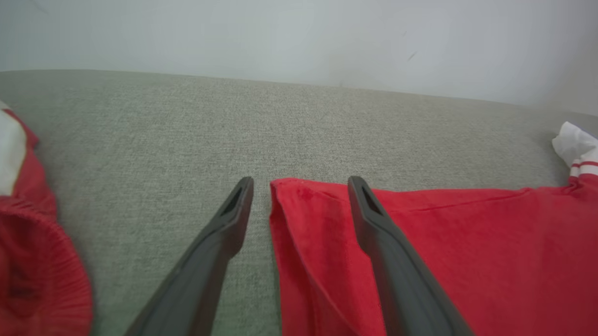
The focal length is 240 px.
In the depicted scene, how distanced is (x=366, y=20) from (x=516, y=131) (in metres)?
0.251

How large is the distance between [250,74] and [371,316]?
14.65 inches

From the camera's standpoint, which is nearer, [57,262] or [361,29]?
[57,262]

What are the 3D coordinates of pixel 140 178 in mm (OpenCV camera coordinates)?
(-88, 6, 129)

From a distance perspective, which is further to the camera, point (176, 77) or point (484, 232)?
point (176, 77)

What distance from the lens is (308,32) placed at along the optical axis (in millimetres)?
350

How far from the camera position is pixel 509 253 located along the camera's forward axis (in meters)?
0.125

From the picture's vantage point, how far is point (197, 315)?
57mm

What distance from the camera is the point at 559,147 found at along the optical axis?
254 mm

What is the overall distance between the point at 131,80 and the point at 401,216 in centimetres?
25.0

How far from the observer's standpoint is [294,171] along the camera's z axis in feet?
0.497

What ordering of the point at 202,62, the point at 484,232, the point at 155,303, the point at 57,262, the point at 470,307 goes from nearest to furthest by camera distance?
1. the point at 155,303
2. the point at 57,262
3. the point at 470,307
4. the point at 484,232
5. the point at 202,62

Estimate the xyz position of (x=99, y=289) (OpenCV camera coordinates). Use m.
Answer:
(-0.079, 0.048, 0.091)

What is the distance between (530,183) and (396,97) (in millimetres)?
156

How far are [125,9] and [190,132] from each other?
0.888 ft

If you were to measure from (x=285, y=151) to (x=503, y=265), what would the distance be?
137 mm

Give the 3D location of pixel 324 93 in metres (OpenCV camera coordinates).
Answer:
(0.027, -0.081, 0.255)

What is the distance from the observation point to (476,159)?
201 mm

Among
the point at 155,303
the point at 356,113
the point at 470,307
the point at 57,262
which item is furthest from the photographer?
the point at 356,113

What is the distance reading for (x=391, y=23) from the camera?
360mm

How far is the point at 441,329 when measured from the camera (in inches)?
1.98

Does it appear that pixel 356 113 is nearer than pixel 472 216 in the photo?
No

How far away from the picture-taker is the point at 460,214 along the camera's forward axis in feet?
0.447
